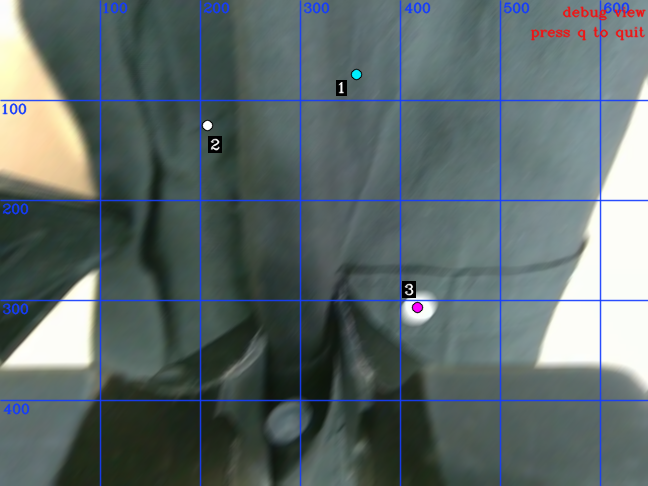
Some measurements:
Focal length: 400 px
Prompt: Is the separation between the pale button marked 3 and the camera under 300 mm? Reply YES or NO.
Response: YES

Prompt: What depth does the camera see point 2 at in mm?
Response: ~141 mm

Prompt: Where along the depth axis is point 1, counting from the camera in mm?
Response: ~141 mm

